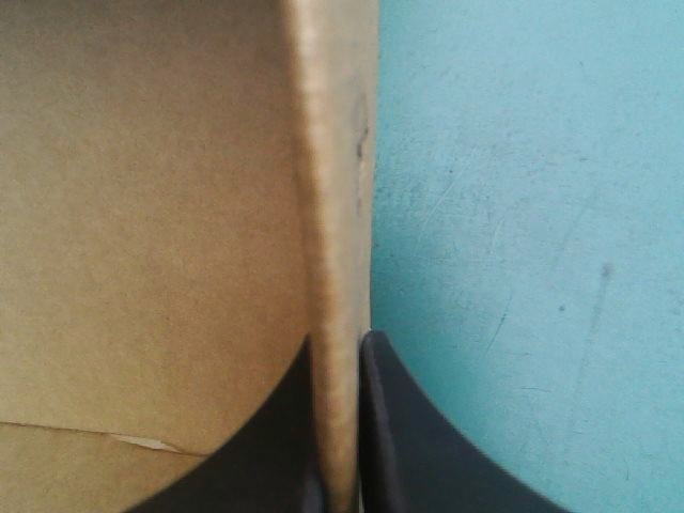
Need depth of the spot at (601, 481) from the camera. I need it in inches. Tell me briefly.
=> Maybe 12.6 in.
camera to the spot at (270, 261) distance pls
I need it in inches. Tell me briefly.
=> 6.4 in or so.
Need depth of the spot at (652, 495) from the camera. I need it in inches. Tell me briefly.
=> Around 12.4 in.
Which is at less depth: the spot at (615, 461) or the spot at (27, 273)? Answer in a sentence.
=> The spot at (27, 273) is nearer.
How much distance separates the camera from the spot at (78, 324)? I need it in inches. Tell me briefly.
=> Close to 7.4 in.
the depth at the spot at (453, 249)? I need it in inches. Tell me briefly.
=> Close to 14.3 in.
